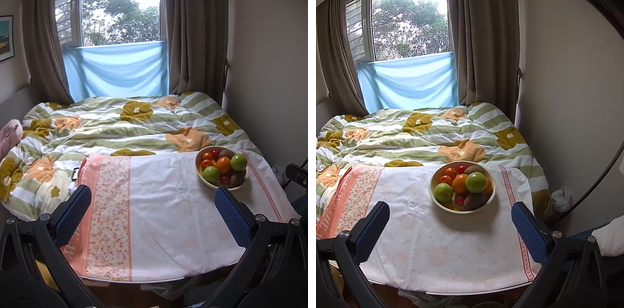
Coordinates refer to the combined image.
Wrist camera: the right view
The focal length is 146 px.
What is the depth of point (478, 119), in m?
1.15
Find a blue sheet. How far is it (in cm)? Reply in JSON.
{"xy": [408, 83], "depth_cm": 139.5}
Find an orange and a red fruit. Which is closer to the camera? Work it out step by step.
Orange: at (460, 182), depth ≈ 39.6 cm
Red fruit: at (462, 168), depth ≈ 47.8 cm
Compare the depths: 39.6 < 47.8
Answer: orange
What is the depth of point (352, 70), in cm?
108.9
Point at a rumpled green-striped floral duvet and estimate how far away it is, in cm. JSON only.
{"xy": [413, 142], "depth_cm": 95.4}
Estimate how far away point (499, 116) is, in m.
1.07
